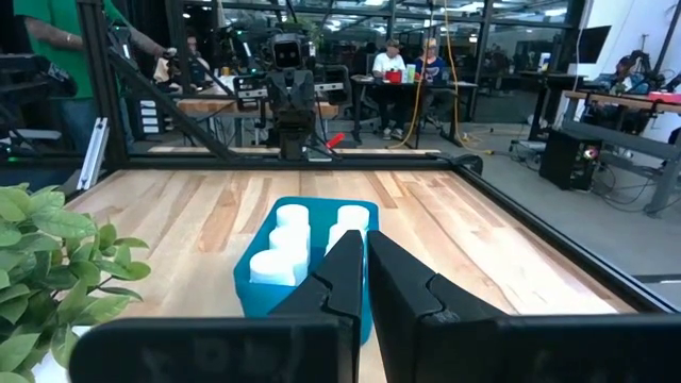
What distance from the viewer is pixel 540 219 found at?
1.754ft

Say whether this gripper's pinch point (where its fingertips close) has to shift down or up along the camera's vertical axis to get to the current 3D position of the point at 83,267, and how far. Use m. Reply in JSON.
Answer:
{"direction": "down", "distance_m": 0.027}

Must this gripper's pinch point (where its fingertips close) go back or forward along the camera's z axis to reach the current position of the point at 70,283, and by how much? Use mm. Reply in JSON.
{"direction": "forward", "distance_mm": 86}

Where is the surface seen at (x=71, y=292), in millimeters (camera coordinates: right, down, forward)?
(-147, 57, 188)

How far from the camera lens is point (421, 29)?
4.37 meters

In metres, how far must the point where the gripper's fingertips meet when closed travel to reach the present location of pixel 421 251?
0.37

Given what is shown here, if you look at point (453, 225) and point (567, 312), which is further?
point (453, 225)

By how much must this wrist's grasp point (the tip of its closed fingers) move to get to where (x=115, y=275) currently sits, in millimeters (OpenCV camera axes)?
(-148, 35, 102)

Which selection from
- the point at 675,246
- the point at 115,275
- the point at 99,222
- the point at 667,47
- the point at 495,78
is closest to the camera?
the point at 115,275

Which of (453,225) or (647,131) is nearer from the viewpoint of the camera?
(453,225)

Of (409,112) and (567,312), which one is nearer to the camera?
(567,312)

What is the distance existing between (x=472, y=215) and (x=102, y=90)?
0.72 meters

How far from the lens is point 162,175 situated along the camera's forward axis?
0.70 metres

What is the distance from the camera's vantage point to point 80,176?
65.7 cm

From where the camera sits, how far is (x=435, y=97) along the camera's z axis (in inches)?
179.75

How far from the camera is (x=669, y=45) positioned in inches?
143.97

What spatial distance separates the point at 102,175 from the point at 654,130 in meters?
4.02

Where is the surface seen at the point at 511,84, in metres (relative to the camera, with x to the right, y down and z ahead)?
(2.378, -1.435, 4.715)

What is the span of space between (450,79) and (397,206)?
14.054 feet

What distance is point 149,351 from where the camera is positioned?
3.4cm

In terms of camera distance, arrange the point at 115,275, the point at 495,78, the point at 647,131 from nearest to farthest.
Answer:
the point at 115,275, the point at 647,131, the point at 495,78

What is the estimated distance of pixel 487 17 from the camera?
4453 mm

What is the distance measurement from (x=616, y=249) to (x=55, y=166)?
2894 millimetres

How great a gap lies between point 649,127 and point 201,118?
3.72 metres

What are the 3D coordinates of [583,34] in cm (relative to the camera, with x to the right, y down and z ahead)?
(249.2, -156.8, 346.4)

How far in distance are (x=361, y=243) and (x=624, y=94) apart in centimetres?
411.8

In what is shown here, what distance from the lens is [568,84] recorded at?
3.58 metres
